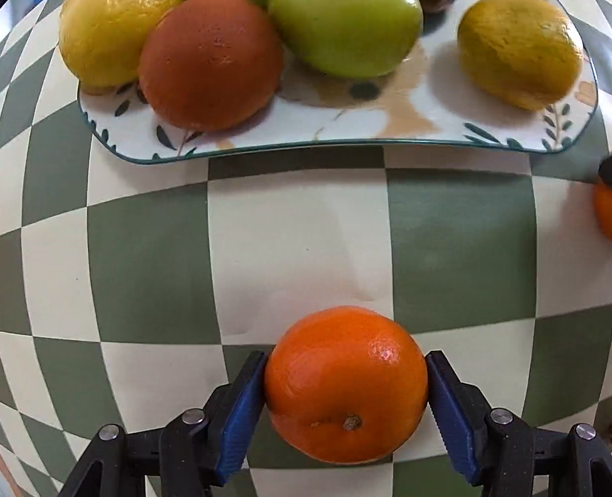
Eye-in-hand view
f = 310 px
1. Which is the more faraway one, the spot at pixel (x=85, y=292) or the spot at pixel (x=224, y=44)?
spot at pixel (x=85, y=292)
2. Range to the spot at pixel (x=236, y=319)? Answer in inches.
5.3
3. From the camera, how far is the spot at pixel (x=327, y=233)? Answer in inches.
5.1
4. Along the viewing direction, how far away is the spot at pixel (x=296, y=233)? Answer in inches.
5.2
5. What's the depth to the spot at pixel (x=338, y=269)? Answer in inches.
5.1
